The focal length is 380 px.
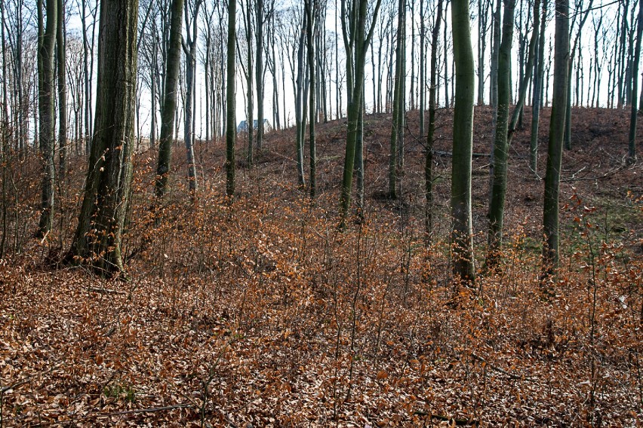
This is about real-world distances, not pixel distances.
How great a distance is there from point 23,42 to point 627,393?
27.2m

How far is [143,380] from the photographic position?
132 inches

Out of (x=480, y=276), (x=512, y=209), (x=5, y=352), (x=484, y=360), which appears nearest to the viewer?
(x=5, y=352)

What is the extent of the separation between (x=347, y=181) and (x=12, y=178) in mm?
7822

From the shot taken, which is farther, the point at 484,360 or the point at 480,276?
the point at 480,276

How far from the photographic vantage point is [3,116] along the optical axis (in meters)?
5.05

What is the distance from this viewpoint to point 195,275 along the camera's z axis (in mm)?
6418

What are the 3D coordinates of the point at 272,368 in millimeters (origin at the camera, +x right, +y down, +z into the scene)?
(-531, 1667, 4094)

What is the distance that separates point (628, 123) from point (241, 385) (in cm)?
2471

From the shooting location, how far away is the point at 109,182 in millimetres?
5234

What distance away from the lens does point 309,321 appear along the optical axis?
16.4 feet

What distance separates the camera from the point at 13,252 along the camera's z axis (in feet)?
17.4

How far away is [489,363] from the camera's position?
4.64 m

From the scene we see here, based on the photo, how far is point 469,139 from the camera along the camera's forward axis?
646 cm

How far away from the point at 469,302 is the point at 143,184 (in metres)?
5.43

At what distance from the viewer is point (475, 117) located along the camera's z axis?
71.7 feet

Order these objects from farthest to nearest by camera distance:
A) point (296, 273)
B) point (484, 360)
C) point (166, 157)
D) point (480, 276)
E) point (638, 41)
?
point (638, 41) → point (166, 157) → point (480, 276) → point (296, 273) → point (484, 360)

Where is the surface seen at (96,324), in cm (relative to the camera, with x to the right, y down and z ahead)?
(-226, 111, 383)

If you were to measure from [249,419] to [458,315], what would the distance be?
10.6 ft

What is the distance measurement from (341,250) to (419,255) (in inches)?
58.0

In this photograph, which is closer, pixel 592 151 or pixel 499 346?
pixel 499 346

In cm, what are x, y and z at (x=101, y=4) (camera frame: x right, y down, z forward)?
(-312, -297, 541)

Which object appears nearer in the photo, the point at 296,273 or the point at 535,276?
the point at 296,273
